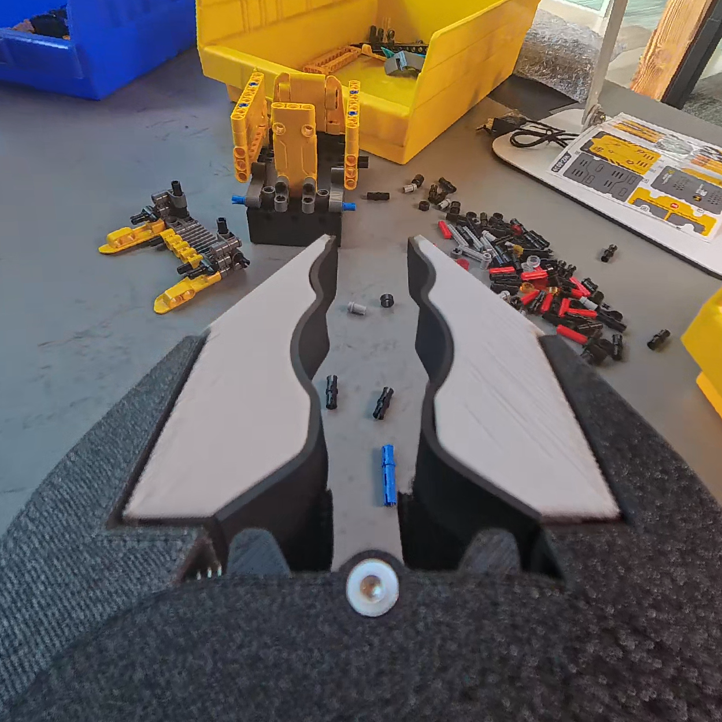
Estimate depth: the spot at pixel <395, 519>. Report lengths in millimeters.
193 mm
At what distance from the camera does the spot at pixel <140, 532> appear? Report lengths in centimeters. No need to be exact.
7 cm
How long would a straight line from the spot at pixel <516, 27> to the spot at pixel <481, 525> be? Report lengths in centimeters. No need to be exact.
50 cm
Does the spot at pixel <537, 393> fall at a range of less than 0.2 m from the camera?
yes
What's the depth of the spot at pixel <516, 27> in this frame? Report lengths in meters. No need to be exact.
0.40 m
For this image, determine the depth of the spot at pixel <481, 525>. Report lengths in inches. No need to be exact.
3 in
